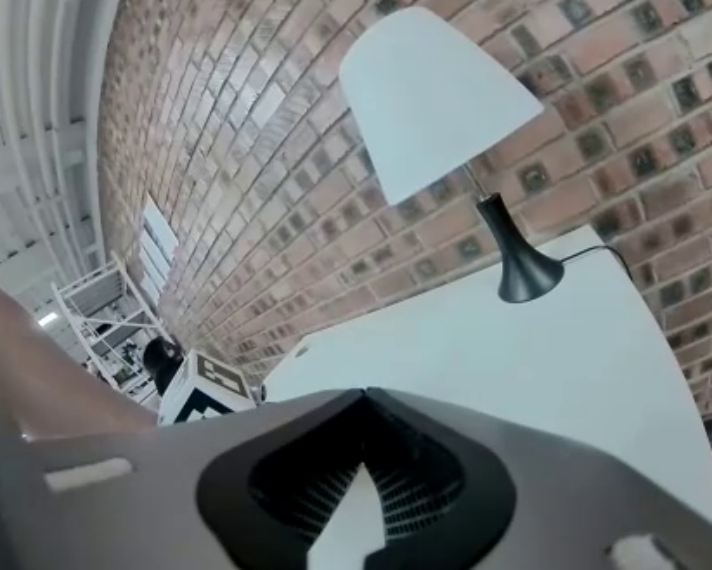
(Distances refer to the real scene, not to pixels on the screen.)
Euclidean distance the spot at (x=155, y=125) to the spot at (x=246, y=375): 1.297 m.
the spot at (x=246, y=375) distance from viewpoint: 1.415 m.
the spot at (x=148, y=297) vs the spot at (x=253, y=401) nearer camera: The spot at (x=253, y=401).
range to the spot at (x=155, y=125): 0.725 m.
camera-to-spot at (x=326, y=181) distance: 0.518 m.
viewer distance to the spot at (x=271, y=146): 0.538 m.
the spot at (x=589, y=111) observed depth: 0.242 m.
